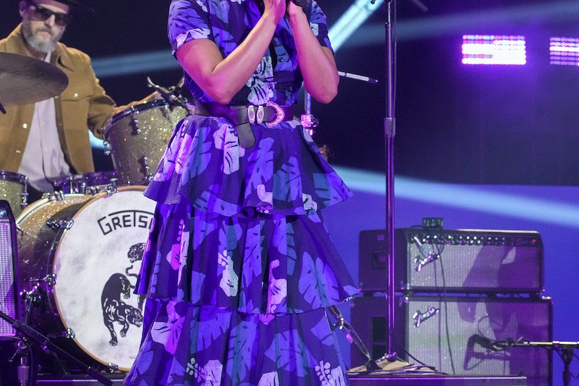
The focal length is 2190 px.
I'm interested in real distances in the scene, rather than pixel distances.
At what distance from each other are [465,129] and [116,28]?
2154 millimetres

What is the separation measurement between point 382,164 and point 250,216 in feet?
23.5

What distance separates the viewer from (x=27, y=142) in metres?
11.9

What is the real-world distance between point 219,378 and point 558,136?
7.95 metres

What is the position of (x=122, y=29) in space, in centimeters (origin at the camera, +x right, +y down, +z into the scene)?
(-93, -91, 1228)

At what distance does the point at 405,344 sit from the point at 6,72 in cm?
215

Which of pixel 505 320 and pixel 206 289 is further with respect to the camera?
pixel 505 320

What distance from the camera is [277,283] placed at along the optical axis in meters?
5.34

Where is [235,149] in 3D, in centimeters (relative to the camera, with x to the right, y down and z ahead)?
(-14, -11, 549)

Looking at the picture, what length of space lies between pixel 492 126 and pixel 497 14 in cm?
67

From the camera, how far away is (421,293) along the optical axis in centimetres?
1000

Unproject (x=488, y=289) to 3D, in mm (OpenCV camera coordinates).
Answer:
(928, 453, 10203)

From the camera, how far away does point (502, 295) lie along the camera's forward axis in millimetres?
10482

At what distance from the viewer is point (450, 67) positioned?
1282 cm

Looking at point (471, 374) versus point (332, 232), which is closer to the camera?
point (471, 374)

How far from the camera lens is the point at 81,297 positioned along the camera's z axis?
9.06m

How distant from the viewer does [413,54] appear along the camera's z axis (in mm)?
12746

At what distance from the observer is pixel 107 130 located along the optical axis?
1061 cm

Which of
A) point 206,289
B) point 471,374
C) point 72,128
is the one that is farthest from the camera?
point 72,128

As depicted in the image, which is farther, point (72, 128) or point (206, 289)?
point (72, 128)

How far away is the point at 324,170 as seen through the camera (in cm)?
568

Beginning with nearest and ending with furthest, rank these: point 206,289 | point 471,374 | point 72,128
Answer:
point 206,289 → point 471,374 → point 72,128

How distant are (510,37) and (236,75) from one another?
7.84 m
